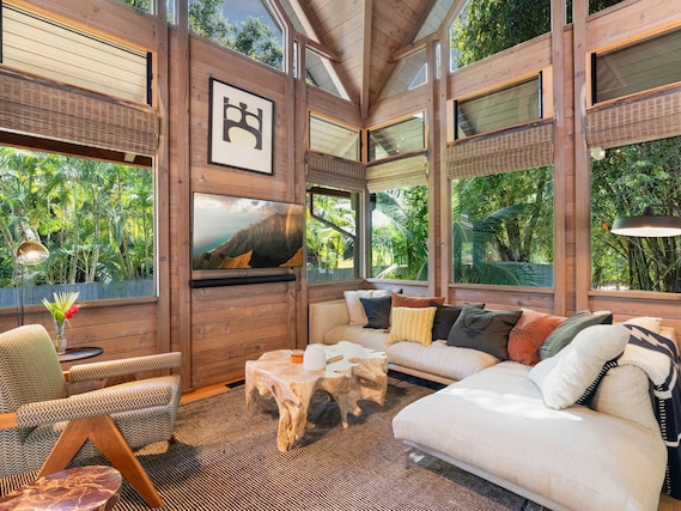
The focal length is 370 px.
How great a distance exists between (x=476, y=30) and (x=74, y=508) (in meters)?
5.08

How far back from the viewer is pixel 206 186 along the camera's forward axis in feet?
12.3

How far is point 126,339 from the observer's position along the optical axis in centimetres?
324

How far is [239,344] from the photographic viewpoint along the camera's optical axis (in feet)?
13.1

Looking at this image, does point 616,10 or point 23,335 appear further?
point 616,10

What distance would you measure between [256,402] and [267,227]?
6.16 feet

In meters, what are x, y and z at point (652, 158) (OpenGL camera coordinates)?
(2.64, 0.82, -3.07)

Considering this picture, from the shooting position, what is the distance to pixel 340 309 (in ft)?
15.0

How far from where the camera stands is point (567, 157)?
11.3ft

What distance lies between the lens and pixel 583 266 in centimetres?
336

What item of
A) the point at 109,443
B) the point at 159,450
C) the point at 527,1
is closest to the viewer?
the point at 109,443

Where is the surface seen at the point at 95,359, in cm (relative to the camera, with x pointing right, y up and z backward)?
(-201, -85, -314)

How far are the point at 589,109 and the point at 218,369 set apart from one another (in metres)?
4.29

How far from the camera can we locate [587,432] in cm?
169

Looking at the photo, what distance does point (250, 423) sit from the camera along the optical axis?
2.83 meters

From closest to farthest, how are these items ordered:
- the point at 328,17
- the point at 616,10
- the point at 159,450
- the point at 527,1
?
the point at 159,450 < the point at 616,10 < the point at 527,1 < the point at 328,17

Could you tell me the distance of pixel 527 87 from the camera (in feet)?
12.5

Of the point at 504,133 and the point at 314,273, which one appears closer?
the point at 504,133

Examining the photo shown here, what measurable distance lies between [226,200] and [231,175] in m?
0.30

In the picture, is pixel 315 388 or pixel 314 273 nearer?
pixel 315 388

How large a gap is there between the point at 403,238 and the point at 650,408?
3377mm

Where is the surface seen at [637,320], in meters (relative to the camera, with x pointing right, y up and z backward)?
(2.08, -0.45, -2.55)

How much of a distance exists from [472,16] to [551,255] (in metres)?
2.84
